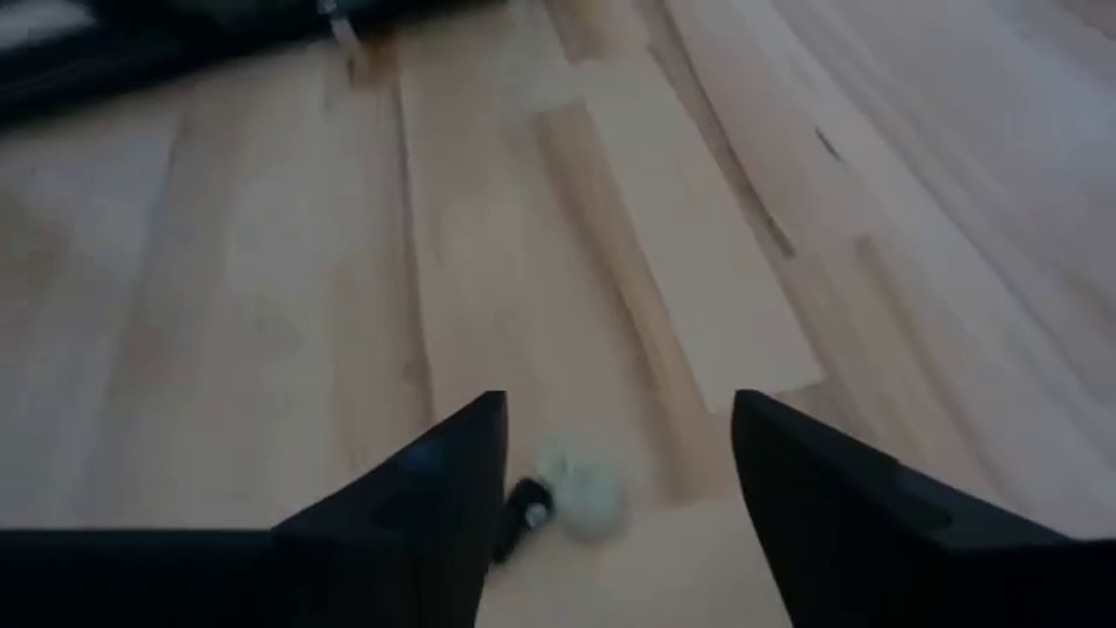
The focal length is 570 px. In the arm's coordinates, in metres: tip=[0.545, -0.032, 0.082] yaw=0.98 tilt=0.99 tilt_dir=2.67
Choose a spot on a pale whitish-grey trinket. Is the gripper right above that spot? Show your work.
Pale whitish-grey trinket: at (585, 492)
Where the gripper would land: (639, 528)
Offset right in the picture ~ -0.014 m
Offset up in the picture ~ 0.006 m
Picture right, in the arm's axes = (cos(yaw), sin(yaw)) = (cos(0.98), sin(0.98)) = (0.557, 0.830)
Picture up, in the arm's axes = (-sin(yaw), cos(yaw)) = (-0.830, 0.557)
Move = offset right * picture right + offset up * picture up = -0.014 * (0.557, 0.830) + 0.006 * (-0.830, 0.557) = (-0.013, -0.008) m
Target = tip + move = (0.545, -0.032) + (-0.013, -0.008) = (0.532, -0.040) m
Distance to move = sqrt((-0.013)**2 + (-0.008)**2) = 0.015 m
Lined up (within 0.02 m)? 0.015 < 0.02, so yes
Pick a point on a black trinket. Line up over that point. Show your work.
Black trinket: at (523, 506)
Where the gripper would land: (639, 528)
Offset right in the picture ~ -0.034 m
Offset up in the picture ~ 0.005 m
Picture right, in the arm's axes = (cos(yaw), sin(yaw)) = (cos(0.98), sin(0.98)) = (0.557, 0.830)
Picture up, in the arm's axes = (-sin(yaw), cos(yaw)) = (-0.830, 0.557)
Move = offset right * picture right + offset up * picture up = -0.034 * (0.557, 0.830) + 0.005 * (-0.830, 0.557) = (-0.023, -0.025) m
Target = tip + move = (0.545, -0.032) + (-0.023, -0.025) = (0.522, -0.057) m
Distance to move = sqrt((-0.023)**2 + (-0.025)**2) = 0.034 m
Lined up already (within 0.02 m)? 0.034 >= 0.02, so no
